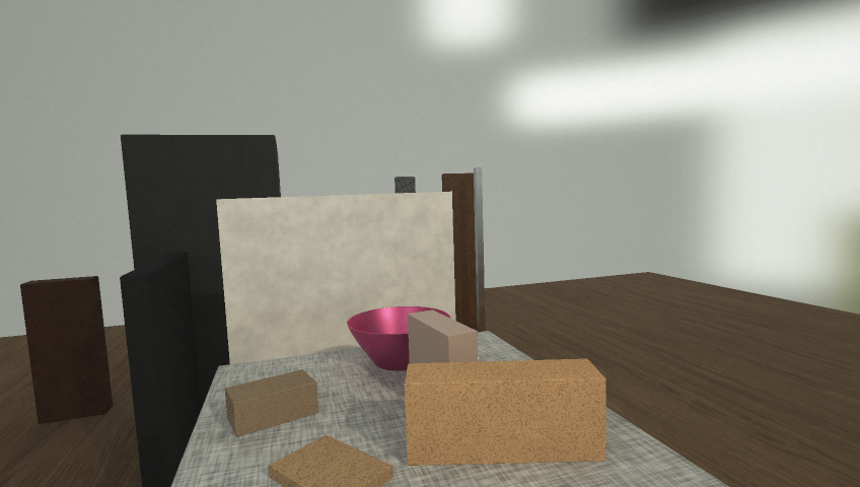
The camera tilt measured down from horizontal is 6 deg.
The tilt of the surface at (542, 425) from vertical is 0 deg.
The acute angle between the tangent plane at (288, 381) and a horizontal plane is 0 deg.
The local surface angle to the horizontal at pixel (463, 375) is 0 deg.
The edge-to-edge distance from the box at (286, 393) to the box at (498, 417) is 0.15m.
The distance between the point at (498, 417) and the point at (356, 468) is 0.16m.
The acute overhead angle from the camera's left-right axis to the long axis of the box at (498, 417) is 1 deg.
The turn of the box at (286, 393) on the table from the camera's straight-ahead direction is 57 deg.
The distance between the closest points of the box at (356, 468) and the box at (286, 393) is 0.09m.
